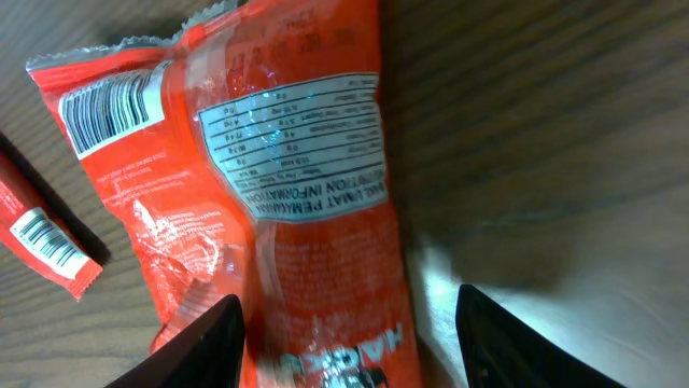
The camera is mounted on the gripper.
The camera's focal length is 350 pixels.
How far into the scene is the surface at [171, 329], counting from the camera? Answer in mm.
approx. 116 millimetres
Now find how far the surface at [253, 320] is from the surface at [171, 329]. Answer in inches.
approx. 1.7 inches
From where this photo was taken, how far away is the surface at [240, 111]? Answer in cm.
approx. 7.8 centimetres
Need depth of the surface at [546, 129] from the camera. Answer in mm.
approx. 88 millimetres
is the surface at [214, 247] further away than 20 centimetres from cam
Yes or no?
no
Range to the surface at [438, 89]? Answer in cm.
approx. 9.4 centimetres
